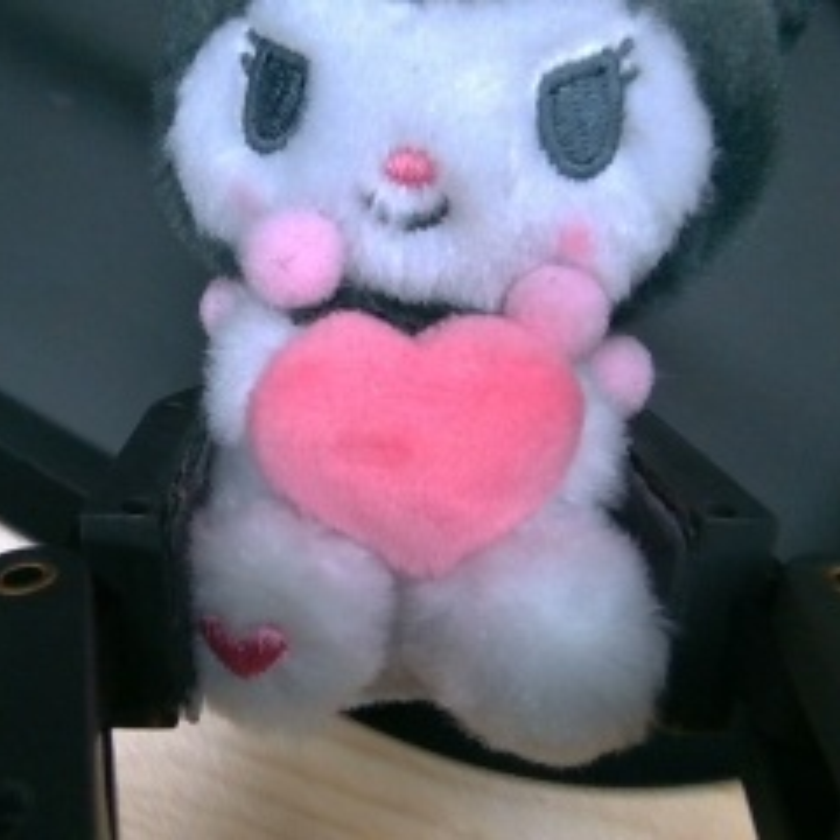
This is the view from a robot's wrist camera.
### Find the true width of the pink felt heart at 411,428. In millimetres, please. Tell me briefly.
About 25 mm.

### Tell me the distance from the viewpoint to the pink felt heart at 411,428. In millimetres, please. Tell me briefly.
63 mm.

